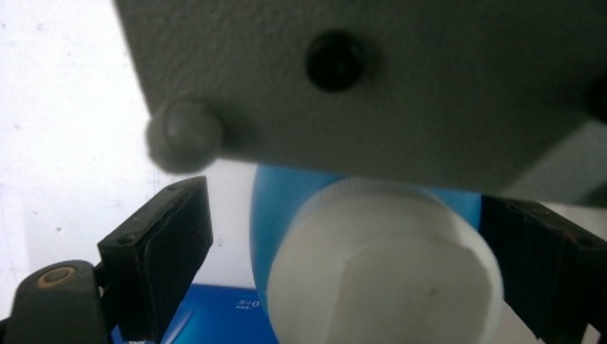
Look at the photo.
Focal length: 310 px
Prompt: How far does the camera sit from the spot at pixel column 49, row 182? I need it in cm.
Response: about 34.6 cm

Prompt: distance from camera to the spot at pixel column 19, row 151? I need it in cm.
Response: about 34.0 cm

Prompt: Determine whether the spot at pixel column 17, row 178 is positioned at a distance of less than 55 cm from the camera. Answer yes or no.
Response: yes

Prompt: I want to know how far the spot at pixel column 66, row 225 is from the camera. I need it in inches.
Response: about 14.0 in

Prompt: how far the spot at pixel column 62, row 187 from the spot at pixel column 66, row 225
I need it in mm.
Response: about 46 mm

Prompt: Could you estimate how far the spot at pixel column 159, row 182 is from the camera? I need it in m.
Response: about 0.341 m

